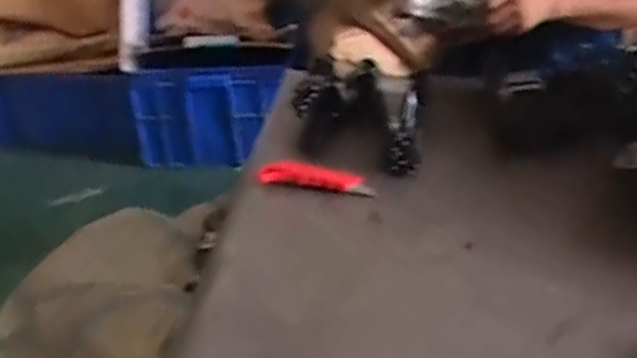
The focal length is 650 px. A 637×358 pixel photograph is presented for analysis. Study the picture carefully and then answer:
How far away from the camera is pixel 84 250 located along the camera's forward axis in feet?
3.387

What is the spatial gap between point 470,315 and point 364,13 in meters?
1.050

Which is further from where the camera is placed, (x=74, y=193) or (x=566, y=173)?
(x=74, y=193)

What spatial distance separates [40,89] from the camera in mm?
1947

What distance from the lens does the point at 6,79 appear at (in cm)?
194.5

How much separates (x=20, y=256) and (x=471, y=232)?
1.596 m

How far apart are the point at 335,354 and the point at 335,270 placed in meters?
0.119

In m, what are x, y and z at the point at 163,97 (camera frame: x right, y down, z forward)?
(-0.472, -0.248, 1.975)

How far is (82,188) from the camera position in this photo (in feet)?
6.615

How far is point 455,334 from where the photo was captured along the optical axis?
2.425 feet

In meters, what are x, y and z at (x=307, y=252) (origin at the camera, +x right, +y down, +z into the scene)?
(-0.013, 0.090, 0.803)

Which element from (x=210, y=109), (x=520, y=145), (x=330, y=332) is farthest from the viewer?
(x=210, y=109)

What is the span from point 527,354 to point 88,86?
161.0 cm

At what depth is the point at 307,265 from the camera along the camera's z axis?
80.6cm

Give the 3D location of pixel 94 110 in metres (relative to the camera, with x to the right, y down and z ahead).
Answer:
(-0.697, -0.212, 2.024)

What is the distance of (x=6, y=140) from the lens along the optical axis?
6.801ft

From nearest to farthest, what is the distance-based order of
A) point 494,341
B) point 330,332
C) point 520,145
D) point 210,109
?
point 494,341, point 330,332, point 520,145, point 210,109

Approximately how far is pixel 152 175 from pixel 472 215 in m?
1.082

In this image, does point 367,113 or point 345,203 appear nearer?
point 345,203

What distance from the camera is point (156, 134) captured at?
2128 millimetres

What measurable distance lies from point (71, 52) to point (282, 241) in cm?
150.7

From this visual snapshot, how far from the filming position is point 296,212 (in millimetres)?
817

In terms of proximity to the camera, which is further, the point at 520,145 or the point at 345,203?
the point at 520,145
